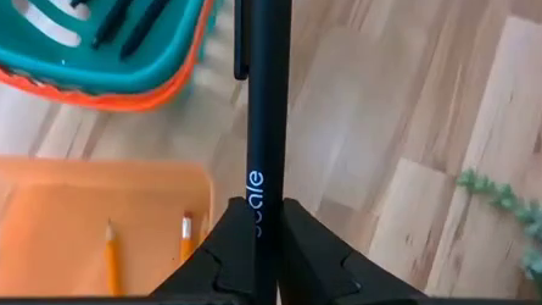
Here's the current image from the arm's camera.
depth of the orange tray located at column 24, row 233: 287 millimeters.
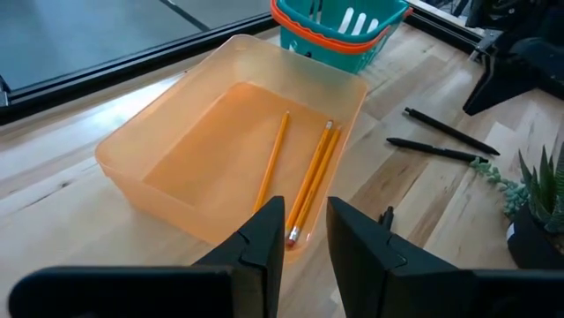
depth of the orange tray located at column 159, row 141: 298 millimeters.
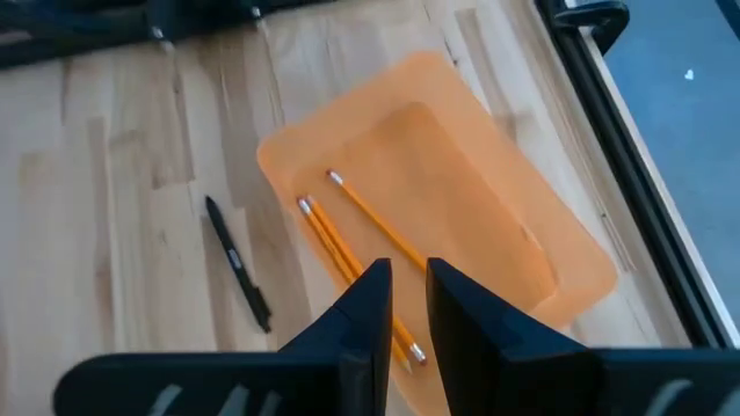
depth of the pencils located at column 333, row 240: 346 millimeters.
